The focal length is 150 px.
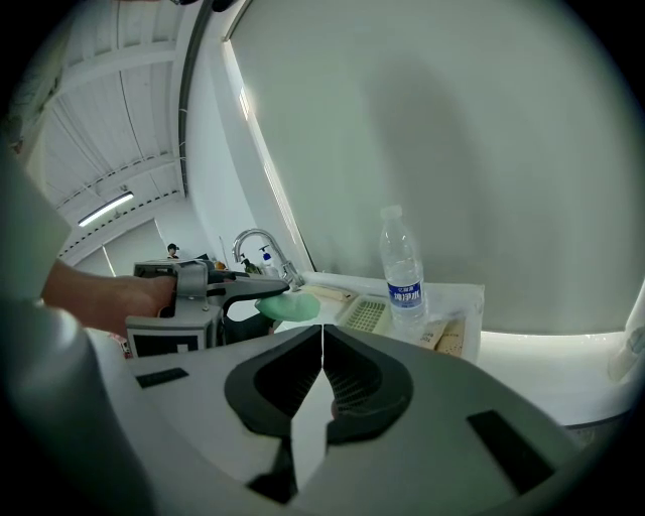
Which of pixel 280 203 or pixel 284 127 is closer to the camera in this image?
pixel 284 127

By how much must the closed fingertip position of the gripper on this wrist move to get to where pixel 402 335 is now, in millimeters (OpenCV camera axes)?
(150, 90, 130)

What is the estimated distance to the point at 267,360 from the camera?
6.2 centimetres

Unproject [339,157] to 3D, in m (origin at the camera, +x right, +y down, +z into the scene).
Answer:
(0.058, -0.347, 0.487)

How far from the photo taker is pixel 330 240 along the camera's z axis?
0.72 meters

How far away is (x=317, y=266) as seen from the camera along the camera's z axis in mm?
889

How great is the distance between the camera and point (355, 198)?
20.75 inches

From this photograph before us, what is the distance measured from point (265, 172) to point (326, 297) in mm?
725

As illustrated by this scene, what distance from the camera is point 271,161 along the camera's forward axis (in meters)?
0.73

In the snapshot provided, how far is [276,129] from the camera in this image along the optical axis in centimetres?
59.6

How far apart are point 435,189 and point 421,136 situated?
149mm

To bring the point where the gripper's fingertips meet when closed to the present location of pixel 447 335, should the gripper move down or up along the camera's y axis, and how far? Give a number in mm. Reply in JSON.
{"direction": "down", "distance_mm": 76}

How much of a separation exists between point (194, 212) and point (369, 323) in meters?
4.74

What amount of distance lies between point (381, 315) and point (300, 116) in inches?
29.24

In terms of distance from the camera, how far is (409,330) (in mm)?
236

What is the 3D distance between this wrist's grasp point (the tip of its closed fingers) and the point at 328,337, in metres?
0.02

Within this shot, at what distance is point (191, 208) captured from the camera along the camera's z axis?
3.21 metres

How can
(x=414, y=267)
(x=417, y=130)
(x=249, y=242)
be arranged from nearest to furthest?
(x=414, y=267)
(x=417, y=130)
(x=249, y=242)

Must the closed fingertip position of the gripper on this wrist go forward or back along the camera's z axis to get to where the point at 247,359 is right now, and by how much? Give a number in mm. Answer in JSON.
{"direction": "back", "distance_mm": 46}

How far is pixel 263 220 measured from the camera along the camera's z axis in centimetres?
73.6

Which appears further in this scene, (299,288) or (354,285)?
(299,288)

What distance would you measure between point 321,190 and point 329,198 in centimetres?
4.6

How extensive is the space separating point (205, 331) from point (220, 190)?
118.6cm

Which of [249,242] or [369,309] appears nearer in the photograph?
[369,309]

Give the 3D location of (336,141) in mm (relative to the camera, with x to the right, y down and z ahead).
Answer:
(47, -399, 462)

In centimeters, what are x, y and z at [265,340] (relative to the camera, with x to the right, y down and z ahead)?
(-3.4, 5.0, 8.0)

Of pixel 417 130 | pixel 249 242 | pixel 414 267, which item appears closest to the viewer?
pixel 414 267
